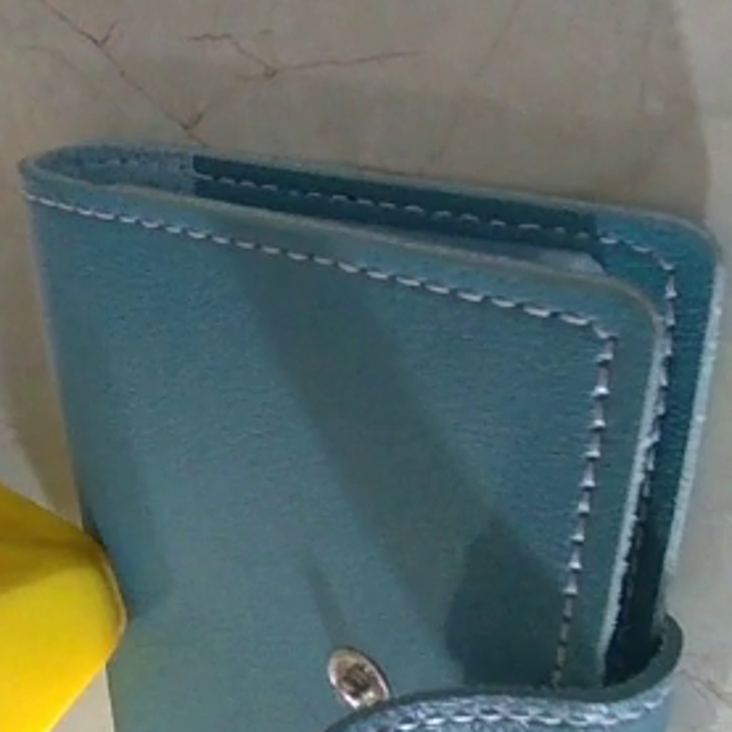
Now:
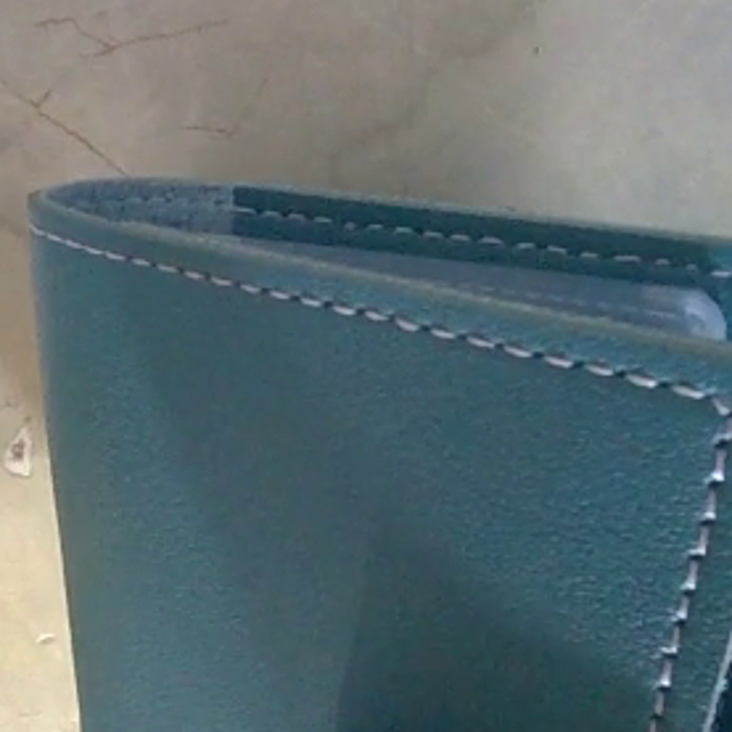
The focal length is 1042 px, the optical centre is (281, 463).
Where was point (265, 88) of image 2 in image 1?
[457, 131]
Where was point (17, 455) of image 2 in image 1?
hidden
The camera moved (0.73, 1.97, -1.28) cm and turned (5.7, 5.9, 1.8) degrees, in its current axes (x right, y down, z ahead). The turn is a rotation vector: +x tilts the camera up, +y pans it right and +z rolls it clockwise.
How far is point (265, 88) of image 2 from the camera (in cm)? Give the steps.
Same point in image 1: (457, 131)
Lens distortion: small
Without the rotation = (457, 131) rotated by (-5.7, -5.9, -1.8) degrees = (336, 242)
Parallax in y = 242 - 88 = 154 px
Pixels from centre = 242 - 463 = -221 px
Depth = (focal length * move down - pixels from centre * move ahead) / parallax = (1042 * 1.97 - (-221) * (-1.28)) / 154 = (2052.74 - 282.88) / 154 = 1769.86 / 154 = 11.5 cm
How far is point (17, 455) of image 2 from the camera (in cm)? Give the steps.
Same point in image 1: hidden, so can't triangulate
Depth by eye ~ 16.1 cm
